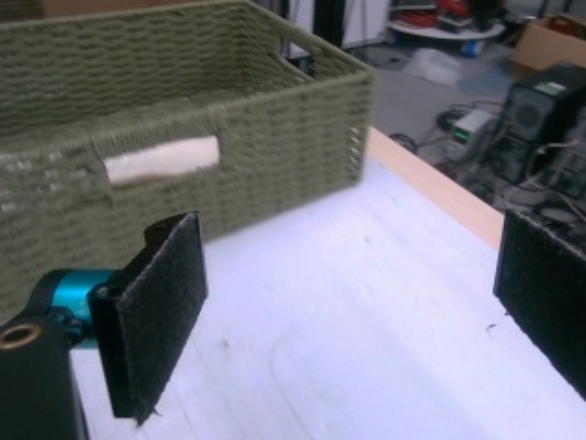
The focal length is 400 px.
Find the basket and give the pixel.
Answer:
(149,118)

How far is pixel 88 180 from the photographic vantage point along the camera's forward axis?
0.264 metres

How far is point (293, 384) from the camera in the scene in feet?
0.859

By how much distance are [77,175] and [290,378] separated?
190 mm

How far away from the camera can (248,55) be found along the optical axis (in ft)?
1.734

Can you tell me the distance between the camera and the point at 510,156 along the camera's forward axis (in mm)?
1468

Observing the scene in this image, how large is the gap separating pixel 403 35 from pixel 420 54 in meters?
0.481

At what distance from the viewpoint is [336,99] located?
33.8cm

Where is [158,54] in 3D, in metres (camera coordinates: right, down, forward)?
(-0.162, -0.200, 0.485)

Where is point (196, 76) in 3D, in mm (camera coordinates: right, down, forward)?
(-125, -189, 527)

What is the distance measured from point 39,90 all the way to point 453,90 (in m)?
2.167

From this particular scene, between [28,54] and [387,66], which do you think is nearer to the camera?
[28,54]

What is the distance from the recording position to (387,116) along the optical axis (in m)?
1.943

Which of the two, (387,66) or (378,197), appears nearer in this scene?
(378,197)

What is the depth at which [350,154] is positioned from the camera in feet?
1.266

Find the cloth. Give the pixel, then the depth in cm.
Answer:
(162, 158), 39.3 cm

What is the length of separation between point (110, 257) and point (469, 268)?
0.960ft

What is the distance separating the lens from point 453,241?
0.364 meters
